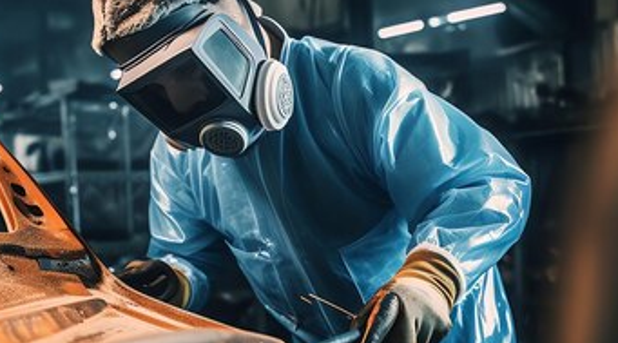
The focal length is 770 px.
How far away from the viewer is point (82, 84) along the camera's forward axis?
6.55 m

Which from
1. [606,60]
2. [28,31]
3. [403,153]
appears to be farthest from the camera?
[28,31]

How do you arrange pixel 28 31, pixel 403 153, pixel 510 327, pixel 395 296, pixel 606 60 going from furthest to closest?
pixel 28 31 → pixel 606 60 → pixel 510 327 → pixel 403 153 → pixel 395 296

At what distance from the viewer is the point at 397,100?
6.03ft

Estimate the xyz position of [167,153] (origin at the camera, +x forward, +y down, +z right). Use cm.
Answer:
(236, -6, -44)

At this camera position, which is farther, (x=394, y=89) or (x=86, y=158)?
(x=86, y=158)

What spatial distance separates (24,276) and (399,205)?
3.07 feet

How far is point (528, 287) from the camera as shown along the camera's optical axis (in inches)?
255

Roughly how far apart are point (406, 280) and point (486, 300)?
60 centimetres

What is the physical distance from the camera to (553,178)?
21.7 feet

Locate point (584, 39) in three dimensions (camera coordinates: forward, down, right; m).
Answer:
(7.03, -1.14, 2.36)

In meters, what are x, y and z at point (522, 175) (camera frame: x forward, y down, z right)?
(1.81, 0.01, 0.48)

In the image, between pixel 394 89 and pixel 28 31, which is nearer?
pixel 394 89

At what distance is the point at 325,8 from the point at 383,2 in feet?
3.38

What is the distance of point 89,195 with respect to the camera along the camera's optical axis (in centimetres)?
661

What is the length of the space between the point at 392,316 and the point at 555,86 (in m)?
6.07

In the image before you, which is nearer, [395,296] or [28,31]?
[395,296]

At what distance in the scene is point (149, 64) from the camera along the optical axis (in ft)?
5.82

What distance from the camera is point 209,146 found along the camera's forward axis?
189cm

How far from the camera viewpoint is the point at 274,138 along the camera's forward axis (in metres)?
2.03

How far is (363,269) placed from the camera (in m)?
2.02

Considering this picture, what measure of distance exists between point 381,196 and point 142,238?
200 inches

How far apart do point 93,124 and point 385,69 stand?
5249 mm
